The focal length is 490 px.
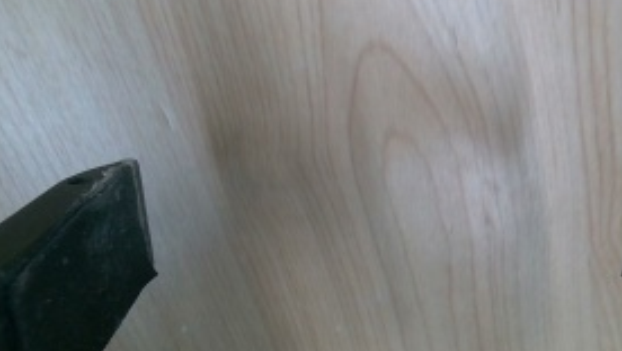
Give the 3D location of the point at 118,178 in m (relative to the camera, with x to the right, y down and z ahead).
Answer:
(-0.028, 0.000, 0.076)

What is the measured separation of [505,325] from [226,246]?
0.08 meters

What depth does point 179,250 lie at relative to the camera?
4.71 inches

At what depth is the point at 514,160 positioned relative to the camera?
0.369ft

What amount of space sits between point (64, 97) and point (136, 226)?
0.147ft

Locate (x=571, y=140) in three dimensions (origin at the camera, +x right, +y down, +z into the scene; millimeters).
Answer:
(62, -8, 111)

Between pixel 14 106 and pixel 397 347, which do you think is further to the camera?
pixel 397 347

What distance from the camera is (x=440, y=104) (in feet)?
0.36

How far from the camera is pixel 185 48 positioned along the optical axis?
0.10 m

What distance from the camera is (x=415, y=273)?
12.2 cm

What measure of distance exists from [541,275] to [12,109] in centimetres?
13.0

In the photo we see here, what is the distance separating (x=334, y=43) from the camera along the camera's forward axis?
0.10m

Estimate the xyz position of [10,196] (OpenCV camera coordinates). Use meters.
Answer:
(-0.067, 0.005, 0.116)

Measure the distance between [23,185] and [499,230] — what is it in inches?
4.37

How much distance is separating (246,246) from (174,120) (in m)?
0.03

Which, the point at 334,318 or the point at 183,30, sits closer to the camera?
the point at 183,30

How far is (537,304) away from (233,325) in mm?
80

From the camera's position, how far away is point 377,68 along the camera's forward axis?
0.349ft

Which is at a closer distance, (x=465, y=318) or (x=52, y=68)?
(x=52, y=68)

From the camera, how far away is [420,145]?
0.11 meters

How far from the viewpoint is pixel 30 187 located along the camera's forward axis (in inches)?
4.54
